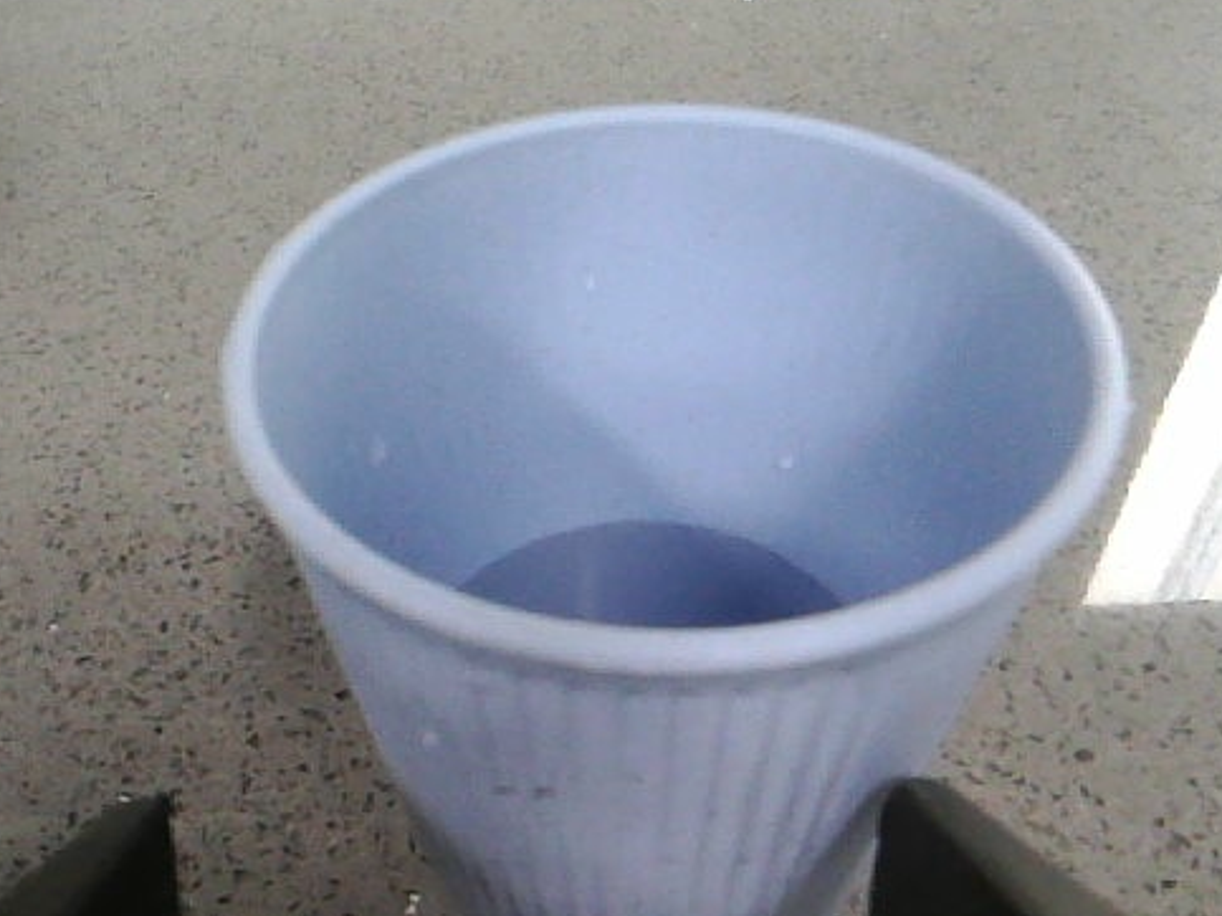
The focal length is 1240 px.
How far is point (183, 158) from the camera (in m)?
0.346
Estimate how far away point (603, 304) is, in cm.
16.0
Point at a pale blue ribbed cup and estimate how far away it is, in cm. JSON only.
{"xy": [679, 469], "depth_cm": 17.4}
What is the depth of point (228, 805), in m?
0.202
